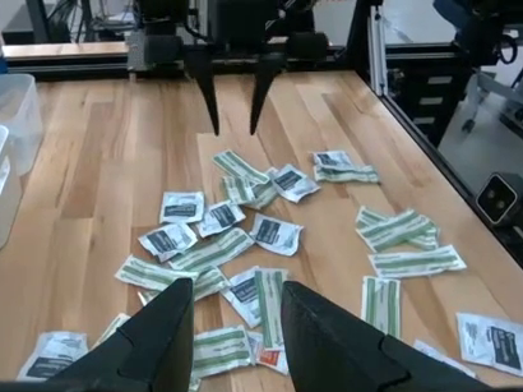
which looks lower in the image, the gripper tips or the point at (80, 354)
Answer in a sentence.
The point at (80, 354) is lower in the image.
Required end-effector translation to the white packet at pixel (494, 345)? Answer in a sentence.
The TCP reaches the white packet at pixel (494, 345) after a tool-frame translation of 23.8 centimeters right, 15.7 centimeters down and 20.4 centimeters forward.
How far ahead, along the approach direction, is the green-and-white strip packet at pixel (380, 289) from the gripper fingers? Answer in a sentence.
The remaining forward travel before the fingers are even with the green-and-white strip packet at pixel (380, 289) is 26.2 centimeters.
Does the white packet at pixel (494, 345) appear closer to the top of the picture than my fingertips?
No.
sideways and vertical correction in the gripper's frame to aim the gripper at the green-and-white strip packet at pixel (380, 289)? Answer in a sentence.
The alignment correction needed for the green-and-white strip packet at pixel (380, 289) in the end effector's frame is 15.8 centimeters right and 13.2 centimeters down.
